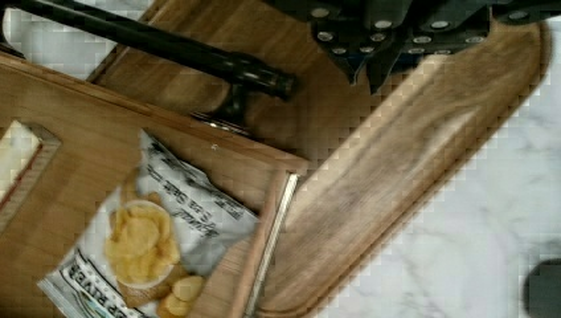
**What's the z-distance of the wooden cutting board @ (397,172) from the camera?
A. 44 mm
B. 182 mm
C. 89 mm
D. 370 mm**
D

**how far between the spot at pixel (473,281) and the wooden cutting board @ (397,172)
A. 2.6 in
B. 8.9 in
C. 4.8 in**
C

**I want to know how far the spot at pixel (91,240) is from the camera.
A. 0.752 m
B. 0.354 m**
B

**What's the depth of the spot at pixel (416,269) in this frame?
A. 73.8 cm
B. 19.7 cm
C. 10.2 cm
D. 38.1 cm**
D

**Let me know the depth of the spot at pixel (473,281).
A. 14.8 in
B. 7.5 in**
A

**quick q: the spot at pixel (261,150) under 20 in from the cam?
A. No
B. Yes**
B

